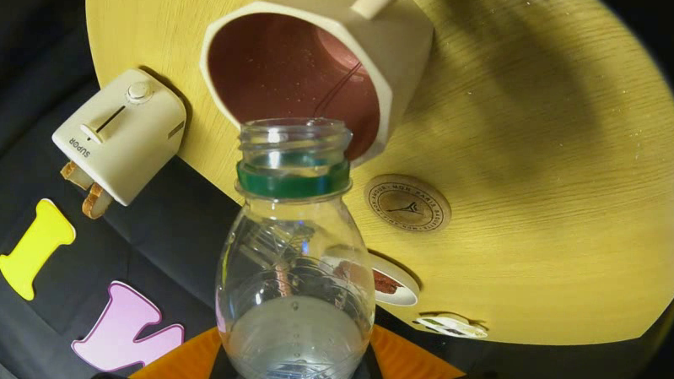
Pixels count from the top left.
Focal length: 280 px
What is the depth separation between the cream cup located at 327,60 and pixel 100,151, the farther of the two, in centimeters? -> about 6.5 centimeters
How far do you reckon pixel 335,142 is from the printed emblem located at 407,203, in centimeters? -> about 22.4 centimeters
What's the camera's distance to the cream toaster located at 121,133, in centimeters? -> about 24.7 centimeters
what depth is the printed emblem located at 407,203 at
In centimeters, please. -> about 28.5 centimeters
